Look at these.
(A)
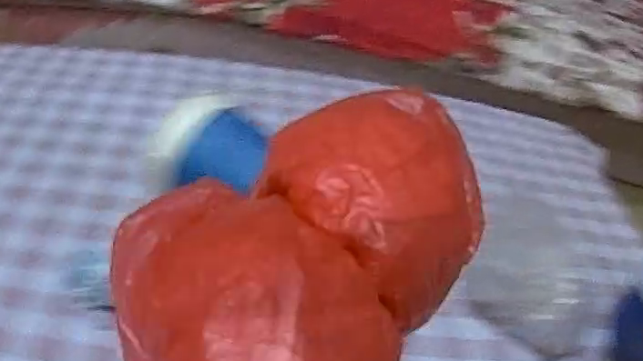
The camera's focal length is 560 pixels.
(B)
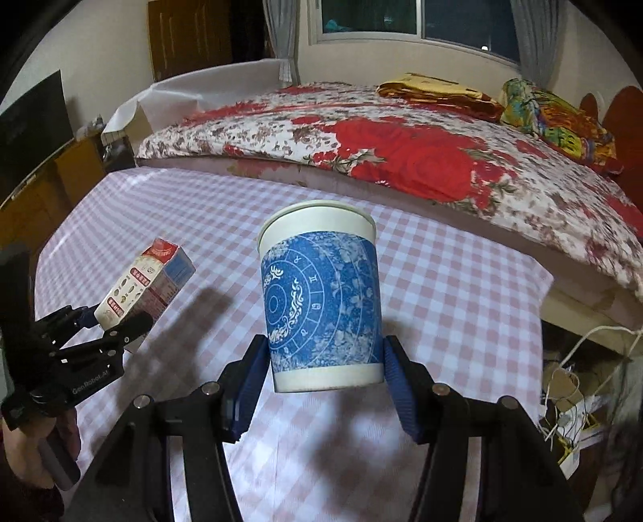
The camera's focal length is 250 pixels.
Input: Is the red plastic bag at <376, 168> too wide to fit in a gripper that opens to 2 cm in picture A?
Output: Yes
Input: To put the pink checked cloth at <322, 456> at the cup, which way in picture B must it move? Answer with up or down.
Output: up
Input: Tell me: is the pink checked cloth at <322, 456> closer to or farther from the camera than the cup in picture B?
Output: farther
